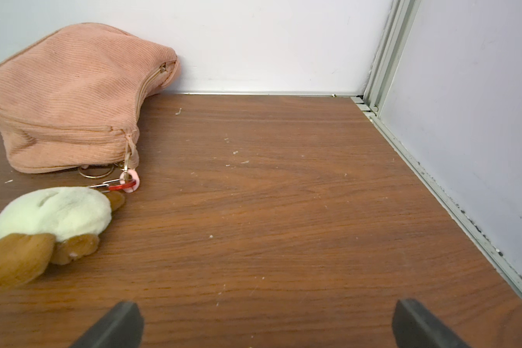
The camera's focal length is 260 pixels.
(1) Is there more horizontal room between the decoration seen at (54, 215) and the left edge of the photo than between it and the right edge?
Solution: no
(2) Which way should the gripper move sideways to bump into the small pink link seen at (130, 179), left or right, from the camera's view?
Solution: left
